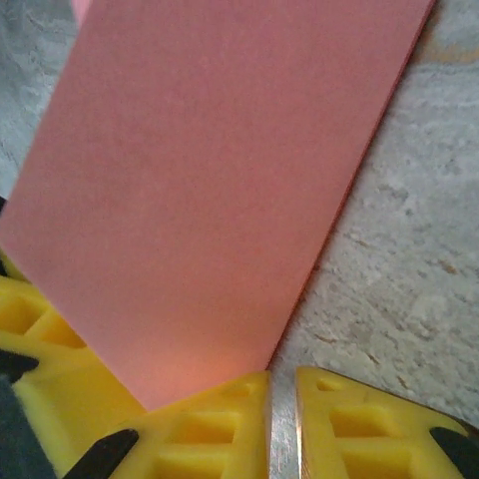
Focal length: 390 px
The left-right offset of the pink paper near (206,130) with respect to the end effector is 1.5 centimeters to the left.
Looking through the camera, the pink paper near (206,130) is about 7.1 centimeters away.
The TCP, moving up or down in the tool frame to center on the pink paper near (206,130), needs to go 6.0 centimeters up.
